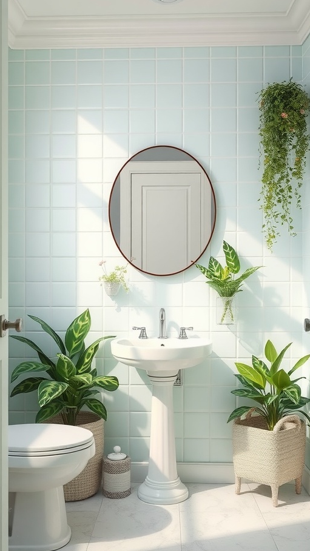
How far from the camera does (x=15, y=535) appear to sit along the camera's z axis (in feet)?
7.69

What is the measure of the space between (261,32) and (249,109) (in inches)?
17.1

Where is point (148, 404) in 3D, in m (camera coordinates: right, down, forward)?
(-0.04, 0.76, 3.19)

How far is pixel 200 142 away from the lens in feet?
10.4

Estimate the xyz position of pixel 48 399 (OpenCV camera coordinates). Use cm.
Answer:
(-51, 60, 260)

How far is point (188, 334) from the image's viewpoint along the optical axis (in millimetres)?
3166

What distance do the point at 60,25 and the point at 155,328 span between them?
72.2 inches

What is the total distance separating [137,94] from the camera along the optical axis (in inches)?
125

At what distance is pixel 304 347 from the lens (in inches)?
123

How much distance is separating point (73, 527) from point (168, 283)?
1.40 metres

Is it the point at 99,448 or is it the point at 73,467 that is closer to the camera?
the point at 73,467

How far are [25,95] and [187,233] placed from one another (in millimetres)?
1262

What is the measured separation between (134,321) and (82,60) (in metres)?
1.57

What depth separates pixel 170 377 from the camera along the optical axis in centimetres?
290

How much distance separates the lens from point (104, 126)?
3188mm

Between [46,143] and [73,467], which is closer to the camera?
[73,467]

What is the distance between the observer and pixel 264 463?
2.79m

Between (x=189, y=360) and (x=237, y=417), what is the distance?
52cm

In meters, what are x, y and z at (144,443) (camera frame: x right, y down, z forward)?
(-0.06, 1.00, 3.19)

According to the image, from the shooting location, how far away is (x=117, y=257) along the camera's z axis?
3196mm

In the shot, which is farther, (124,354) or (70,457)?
(124,354)
